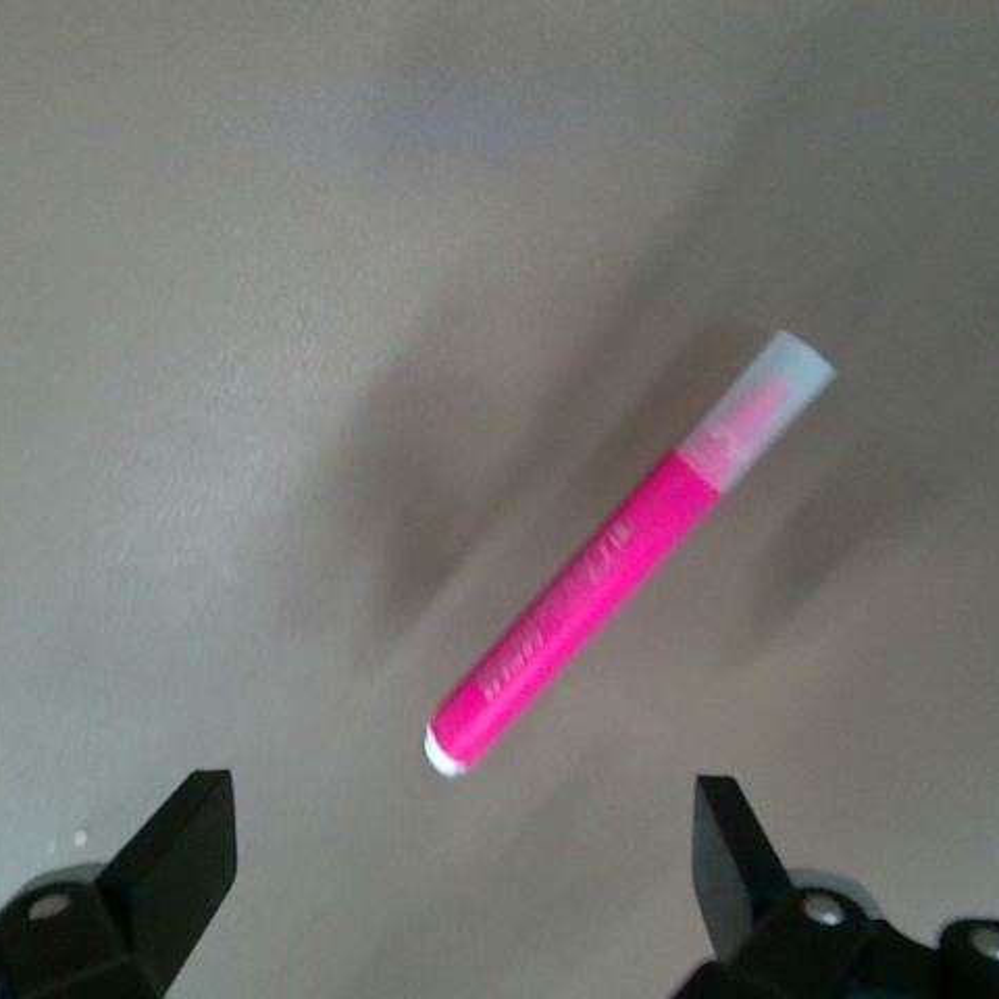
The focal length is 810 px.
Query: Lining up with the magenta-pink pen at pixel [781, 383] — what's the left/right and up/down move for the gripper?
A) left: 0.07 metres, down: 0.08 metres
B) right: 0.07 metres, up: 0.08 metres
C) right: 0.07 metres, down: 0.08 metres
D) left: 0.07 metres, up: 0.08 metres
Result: B)
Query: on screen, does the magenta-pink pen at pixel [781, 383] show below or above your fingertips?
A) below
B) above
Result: B)
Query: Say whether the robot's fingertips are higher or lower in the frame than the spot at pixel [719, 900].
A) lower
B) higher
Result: B)
